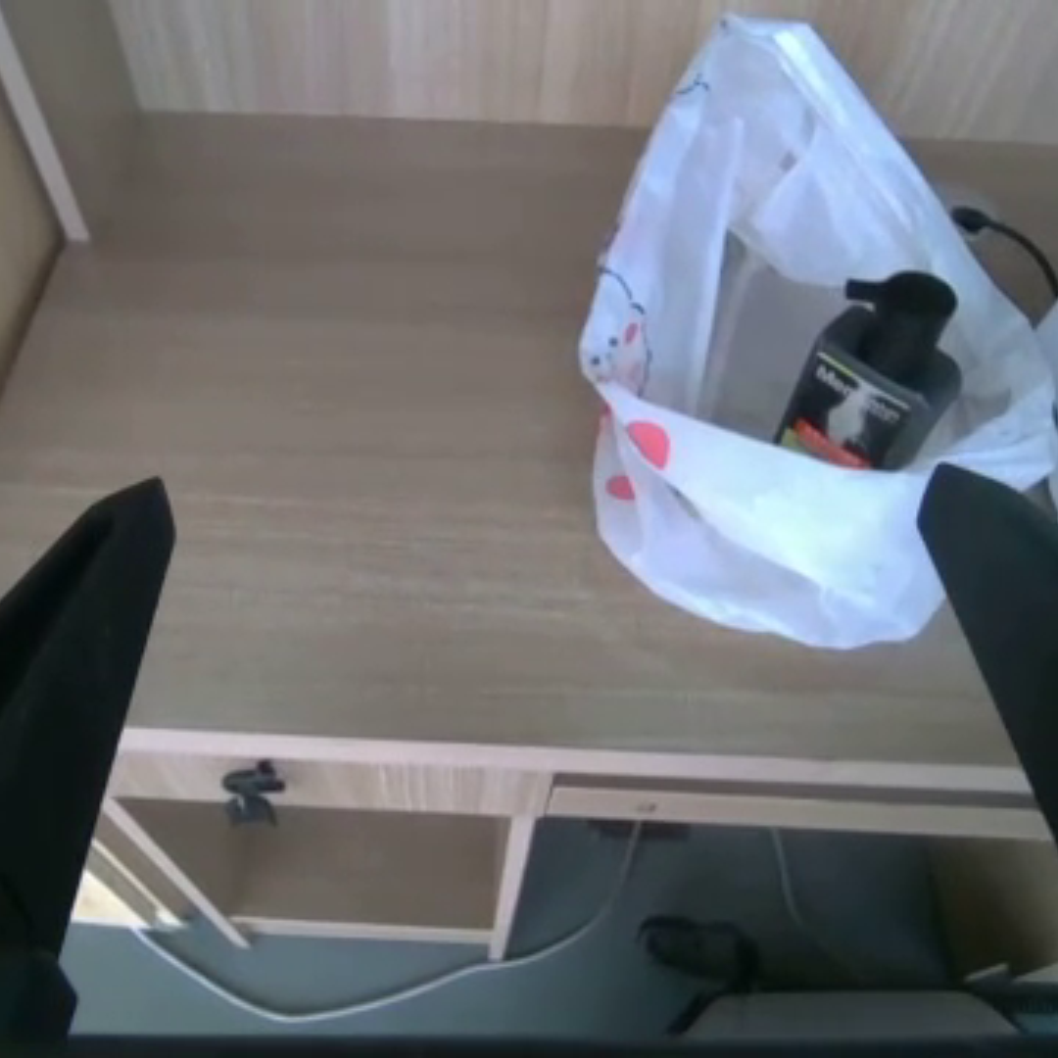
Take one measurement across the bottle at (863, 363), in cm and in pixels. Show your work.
Real size ≈ 6.2 cm
Endpoints: (816, 341), (946, 402)
Apparent size = sqrt((946 - 816)^2 + (402 - 341)^2) = 144 px
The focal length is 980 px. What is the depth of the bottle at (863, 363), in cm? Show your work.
Distance = focal length * real size / apparent size = 980 * 6.2 / 144 = 42.2 cm
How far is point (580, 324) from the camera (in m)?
0.58
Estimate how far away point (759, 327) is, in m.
0.58
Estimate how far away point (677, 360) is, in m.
0.51
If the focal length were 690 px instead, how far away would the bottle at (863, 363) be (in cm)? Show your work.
Distance = focal length * real size / apparent size = 690 * 6.2 / 144 = 29.7 cm
